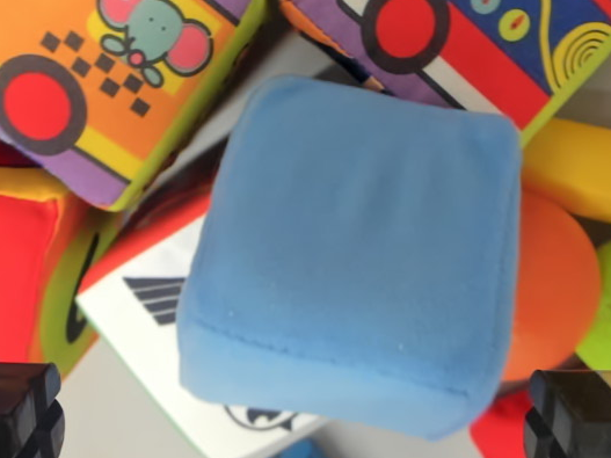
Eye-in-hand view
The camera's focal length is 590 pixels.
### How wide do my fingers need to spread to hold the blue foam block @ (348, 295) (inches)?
2.9 inches or so.

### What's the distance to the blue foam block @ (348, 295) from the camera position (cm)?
Roughly 13.2 centimetres from the viewpoint.

